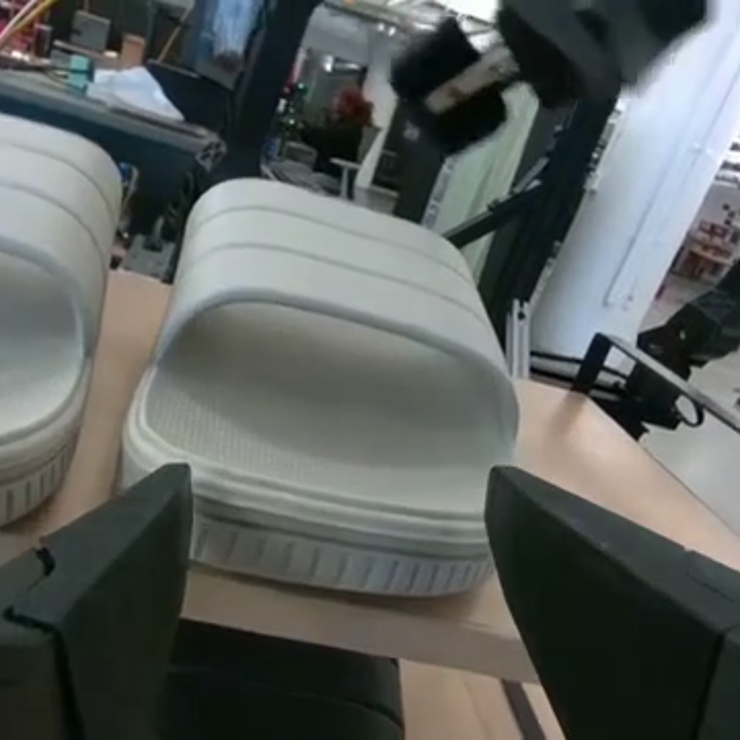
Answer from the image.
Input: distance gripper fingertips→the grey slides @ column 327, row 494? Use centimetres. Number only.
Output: 4.0
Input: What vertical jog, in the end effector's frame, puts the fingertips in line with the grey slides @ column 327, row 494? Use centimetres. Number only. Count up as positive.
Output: -2.0
